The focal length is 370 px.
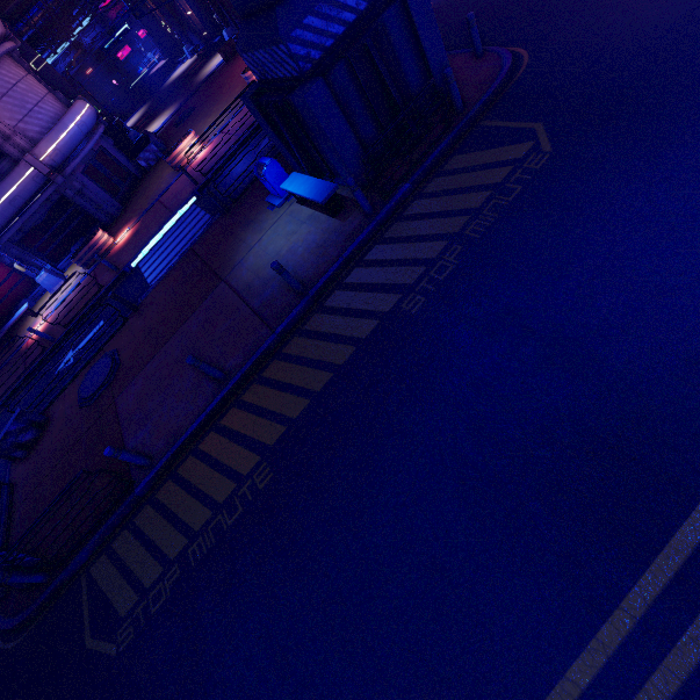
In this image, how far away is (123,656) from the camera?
707 cm

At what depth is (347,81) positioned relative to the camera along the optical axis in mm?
8645

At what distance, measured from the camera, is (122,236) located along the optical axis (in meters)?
19.9

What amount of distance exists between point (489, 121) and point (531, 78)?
1.47 meters

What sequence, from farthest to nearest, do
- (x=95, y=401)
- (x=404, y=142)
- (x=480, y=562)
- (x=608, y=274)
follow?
1. (x=95, y=401)
2. (x=404, y=142)
3. (x=608, y=274)
4. (x=480, y=562)

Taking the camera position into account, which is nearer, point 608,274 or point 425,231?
point 608,274

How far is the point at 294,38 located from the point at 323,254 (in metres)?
4.66

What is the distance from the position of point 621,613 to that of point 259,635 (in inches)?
197

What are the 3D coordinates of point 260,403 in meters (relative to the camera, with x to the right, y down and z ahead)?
(-2.01, 1.20, 8.42)

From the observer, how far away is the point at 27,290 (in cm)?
2226

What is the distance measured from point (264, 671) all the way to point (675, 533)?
5767mm

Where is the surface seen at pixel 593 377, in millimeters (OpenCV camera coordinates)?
(3411, 384, 5159)

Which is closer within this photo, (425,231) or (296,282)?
(425,231)

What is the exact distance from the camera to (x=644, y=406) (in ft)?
15.4

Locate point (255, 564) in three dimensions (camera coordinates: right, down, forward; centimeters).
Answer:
(-163, 372, 653)

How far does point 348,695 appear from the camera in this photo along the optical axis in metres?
4.91

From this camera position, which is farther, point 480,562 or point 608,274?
point 608,274

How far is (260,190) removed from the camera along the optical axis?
44.5 ft

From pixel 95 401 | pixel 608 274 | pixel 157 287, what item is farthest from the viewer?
pixel 157 287

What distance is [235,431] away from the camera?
842 cm

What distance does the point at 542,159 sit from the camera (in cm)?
754

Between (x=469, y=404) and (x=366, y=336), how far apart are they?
8.78 feet

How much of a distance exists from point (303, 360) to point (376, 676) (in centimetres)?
548
